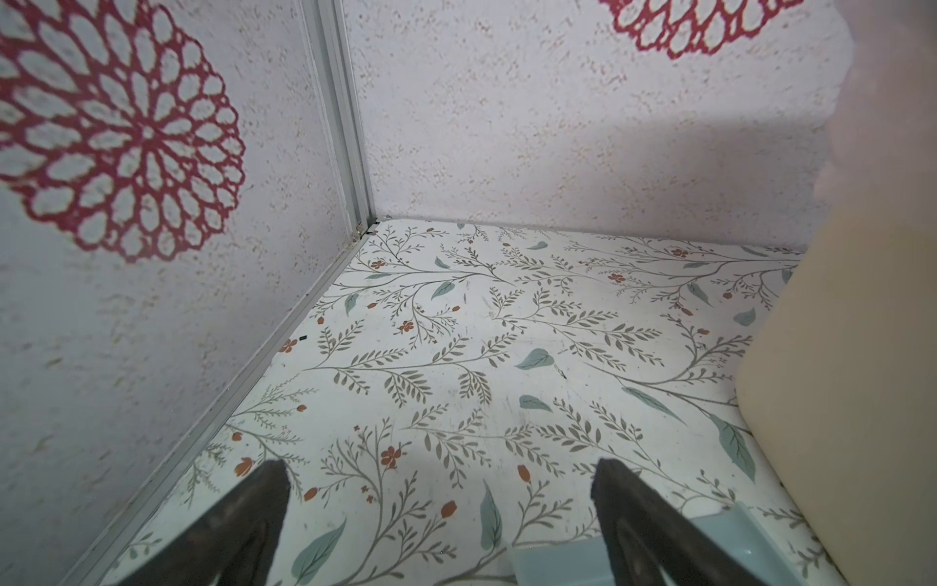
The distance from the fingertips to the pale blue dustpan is 13 cm.
